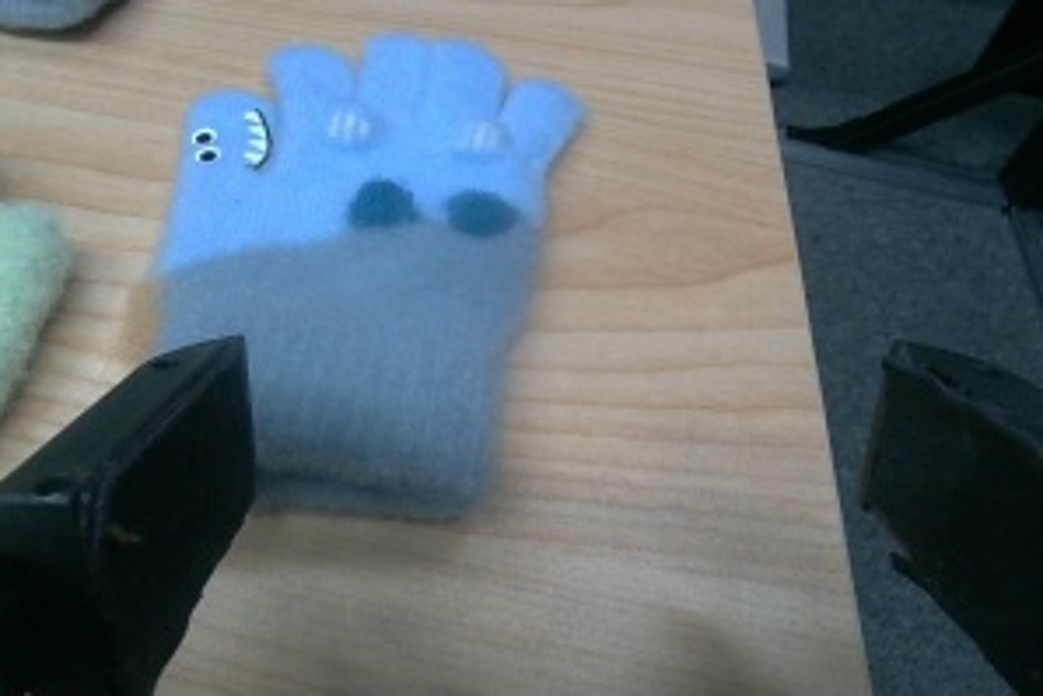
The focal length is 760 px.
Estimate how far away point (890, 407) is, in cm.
8.4
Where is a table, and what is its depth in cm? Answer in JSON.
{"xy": [652, 610], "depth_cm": 11.6}
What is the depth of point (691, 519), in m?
0.126
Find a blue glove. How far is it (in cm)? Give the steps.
Location: (362, 278)
Endpoints: (171, 225), (523, 316)
Size in the image = √((523 − 171)² + (316 − 225)²) = 364 px
Real size ≈ 6.9 cm
Depth = focal length × real size / size in the image = 760 × 6.9 / 364 = 14.4 cm
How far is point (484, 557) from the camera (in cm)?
11.9
